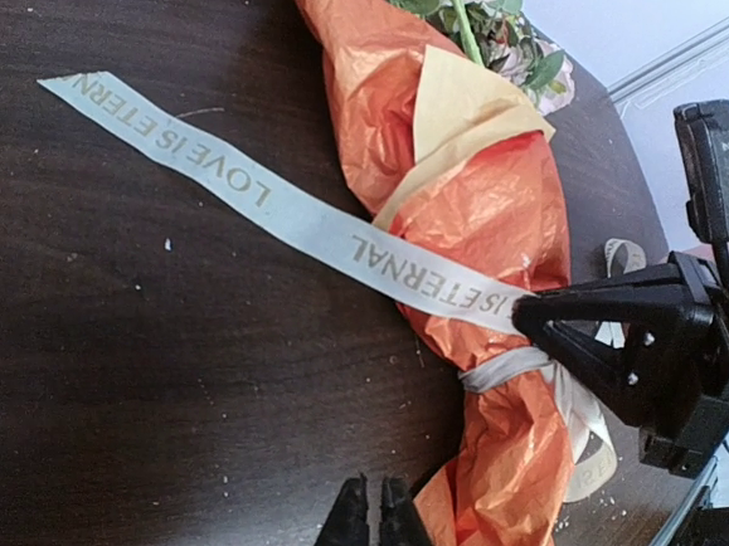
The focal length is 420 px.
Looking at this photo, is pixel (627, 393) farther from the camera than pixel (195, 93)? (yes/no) No.
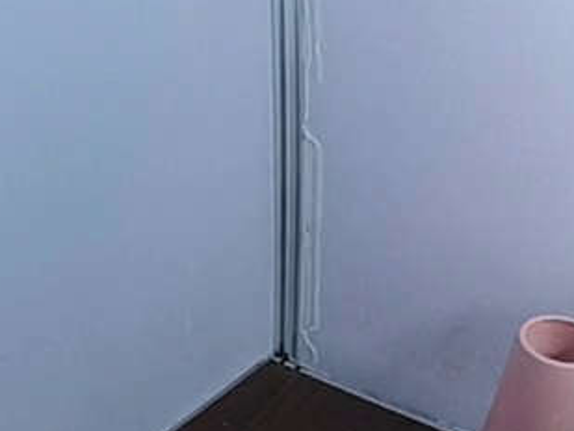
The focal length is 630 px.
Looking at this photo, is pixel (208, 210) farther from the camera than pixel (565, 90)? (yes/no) Yes.
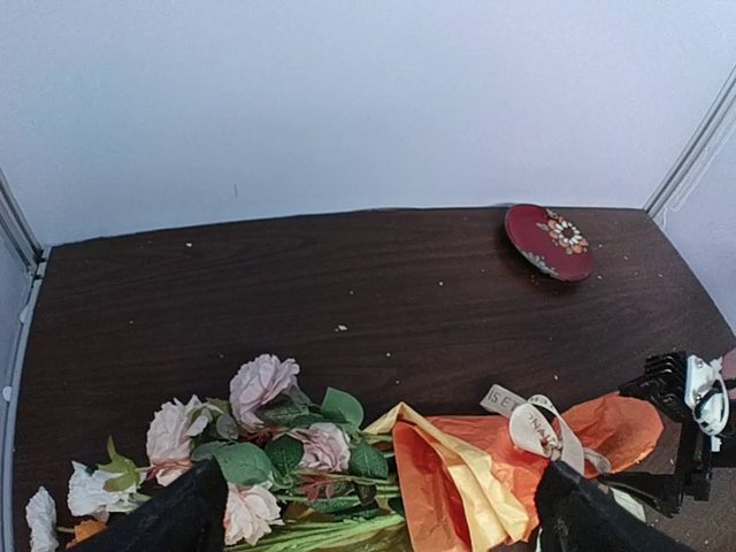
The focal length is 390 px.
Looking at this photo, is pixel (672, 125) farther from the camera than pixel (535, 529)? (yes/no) Yes.
